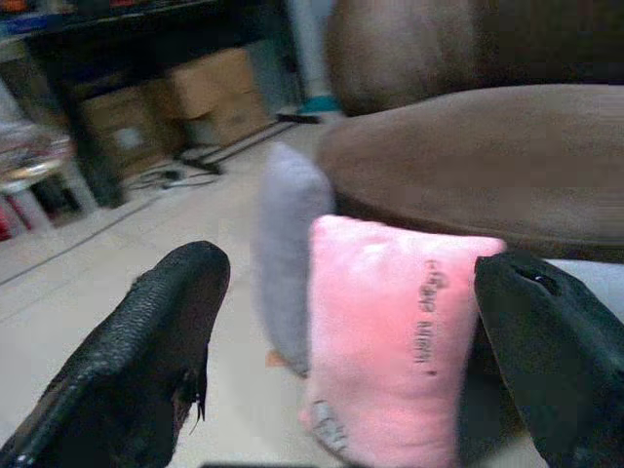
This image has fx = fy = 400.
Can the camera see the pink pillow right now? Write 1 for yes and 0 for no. 1
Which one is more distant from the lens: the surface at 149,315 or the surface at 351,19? surface at 351,19
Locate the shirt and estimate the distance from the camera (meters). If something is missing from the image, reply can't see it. can't see it
